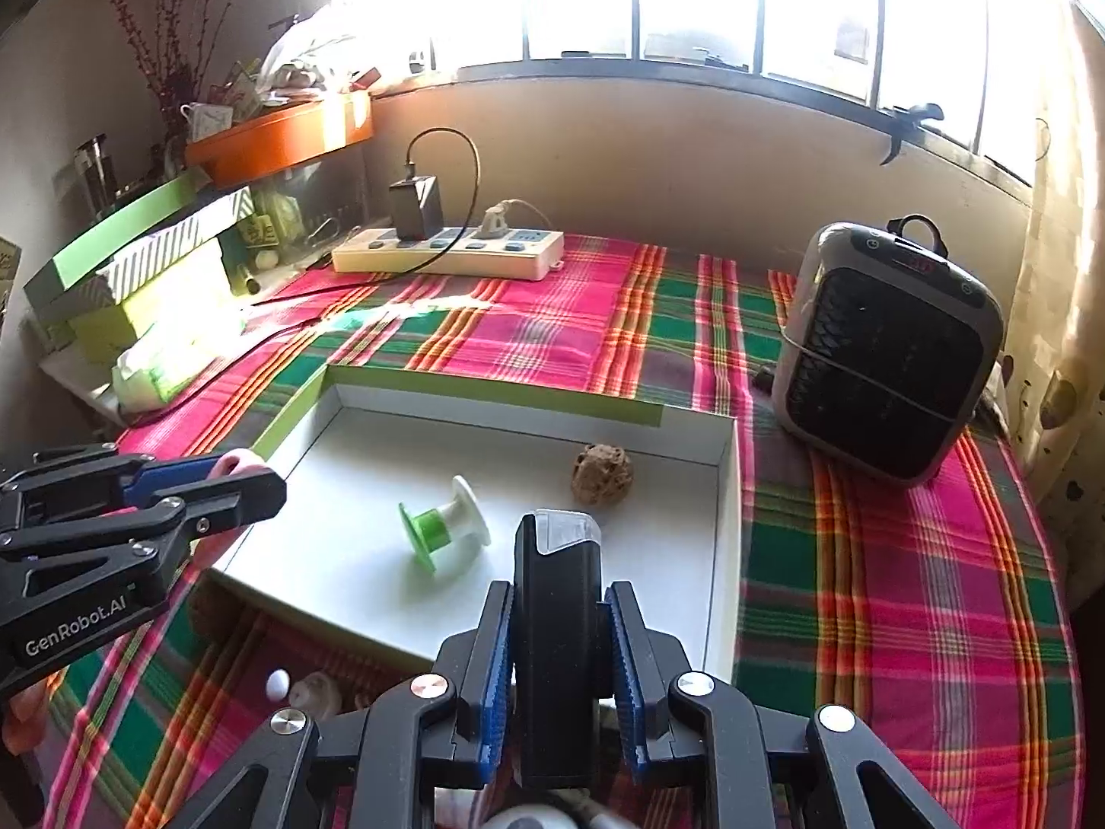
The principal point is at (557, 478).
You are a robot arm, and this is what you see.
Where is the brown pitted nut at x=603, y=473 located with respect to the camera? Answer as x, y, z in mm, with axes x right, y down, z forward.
21, -2, 208
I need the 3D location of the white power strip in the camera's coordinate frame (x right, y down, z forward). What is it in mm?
-25, -200, 385
